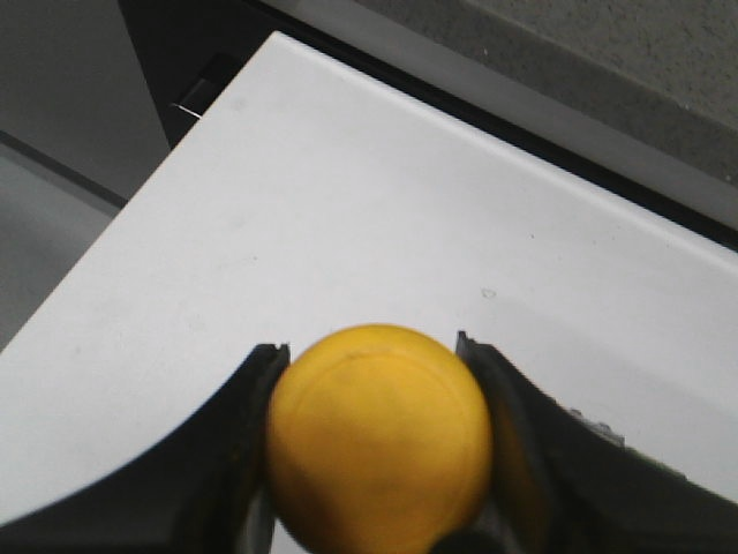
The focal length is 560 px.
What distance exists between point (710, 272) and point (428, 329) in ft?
0.661

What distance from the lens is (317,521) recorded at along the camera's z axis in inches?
3.66

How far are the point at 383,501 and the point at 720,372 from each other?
13.62 inches

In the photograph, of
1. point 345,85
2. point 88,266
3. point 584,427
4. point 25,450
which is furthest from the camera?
point 345,85

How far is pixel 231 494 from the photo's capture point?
7.6 centimetres

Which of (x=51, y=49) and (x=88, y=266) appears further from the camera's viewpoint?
(x=51, y=49)

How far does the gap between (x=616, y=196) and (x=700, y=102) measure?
9.5 centimetres

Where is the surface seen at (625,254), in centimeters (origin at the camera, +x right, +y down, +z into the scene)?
(17.3, 0.2, 38.6)

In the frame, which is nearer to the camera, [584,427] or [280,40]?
[584,427]

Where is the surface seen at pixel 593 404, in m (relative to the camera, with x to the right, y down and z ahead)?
(0.134, 0.091, 0.341)

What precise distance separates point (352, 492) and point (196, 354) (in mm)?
256

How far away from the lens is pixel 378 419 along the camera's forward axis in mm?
95

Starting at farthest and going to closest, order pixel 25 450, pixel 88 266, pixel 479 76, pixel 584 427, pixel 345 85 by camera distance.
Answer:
1. pixel 345 85
2. pixel 479 76
3. pixel 88 266
4. pixel 25 450
5. pixel 584 427

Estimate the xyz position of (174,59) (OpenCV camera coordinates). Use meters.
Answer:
(-0.191, -0.188, 0.557)

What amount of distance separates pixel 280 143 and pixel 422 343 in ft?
1.017

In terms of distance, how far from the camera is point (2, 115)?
39.83 inches

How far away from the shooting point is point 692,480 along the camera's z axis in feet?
1.079

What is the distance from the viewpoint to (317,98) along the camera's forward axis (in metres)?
0.411

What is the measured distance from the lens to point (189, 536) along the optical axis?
6.1 centimetres

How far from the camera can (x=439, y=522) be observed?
9.2 cm

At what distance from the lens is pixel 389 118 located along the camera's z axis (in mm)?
412

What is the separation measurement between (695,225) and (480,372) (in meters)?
0.360

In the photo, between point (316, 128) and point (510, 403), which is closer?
point (510, 403)
